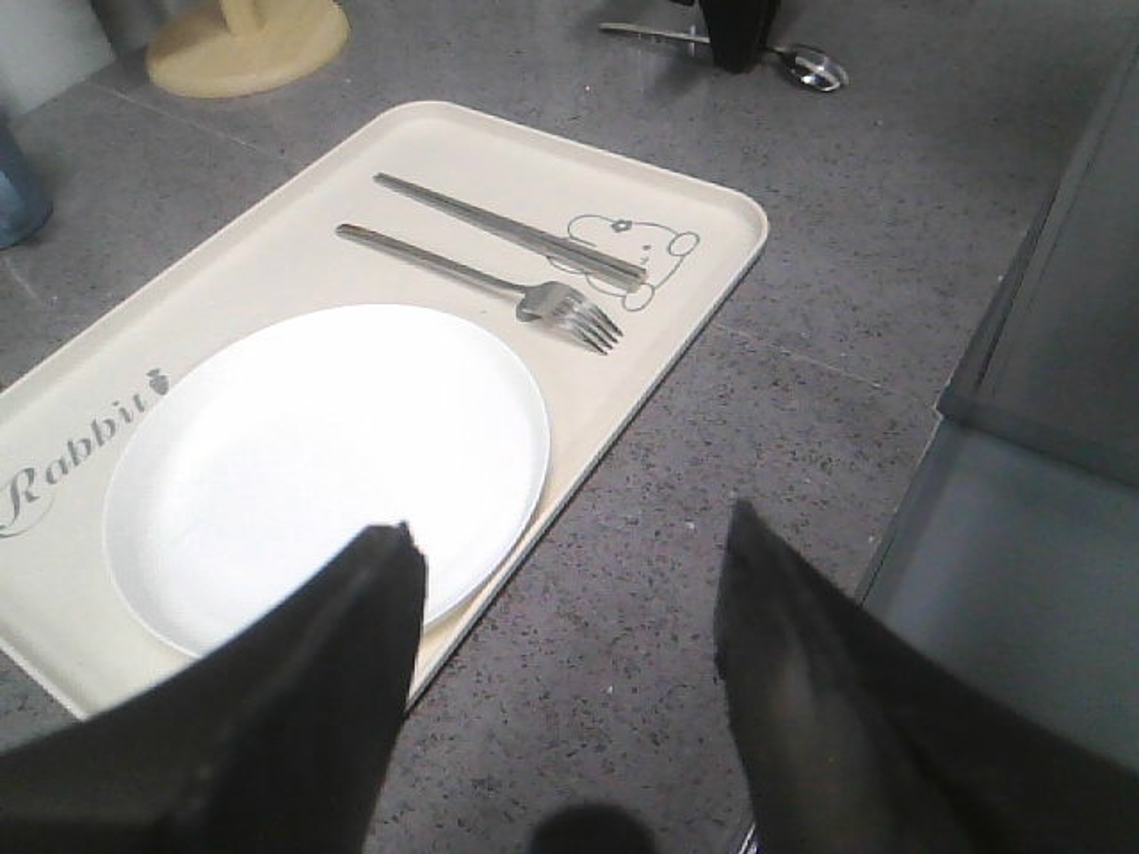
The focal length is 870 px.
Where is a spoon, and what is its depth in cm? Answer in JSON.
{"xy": [808, 66], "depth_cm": 56.5}
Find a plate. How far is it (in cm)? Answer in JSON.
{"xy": [346, 418], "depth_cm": 39.9}
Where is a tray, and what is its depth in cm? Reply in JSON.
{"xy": [278, 265], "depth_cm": 48.3}
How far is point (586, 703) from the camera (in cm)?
31.0
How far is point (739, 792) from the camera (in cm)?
28.6
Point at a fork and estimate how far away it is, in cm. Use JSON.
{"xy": [556, 303], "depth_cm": 44.2}
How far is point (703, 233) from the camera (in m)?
0.469
